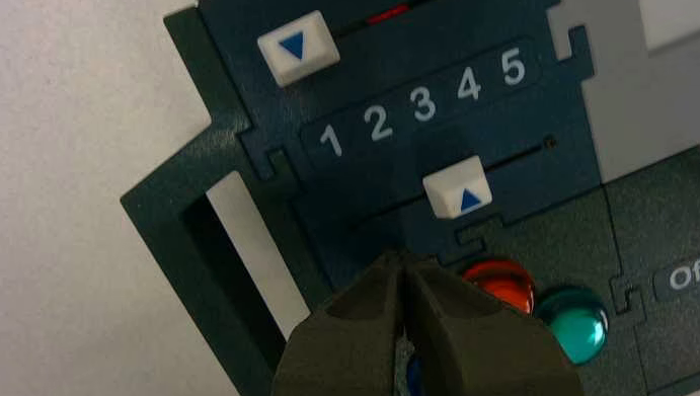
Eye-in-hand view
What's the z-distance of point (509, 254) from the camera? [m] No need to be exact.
That's 0.15 m.

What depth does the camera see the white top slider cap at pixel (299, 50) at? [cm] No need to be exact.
Somewhere near 11 cm.

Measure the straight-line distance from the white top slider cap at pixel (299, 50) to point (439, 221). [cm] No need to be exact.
That's roughly 7 cm.

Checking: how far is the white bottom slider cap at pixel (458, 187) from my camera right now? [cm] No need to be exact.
Approximately 13 cm.

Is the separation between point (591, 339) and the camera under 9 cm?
nope

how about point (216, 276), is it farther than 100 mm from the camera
yep

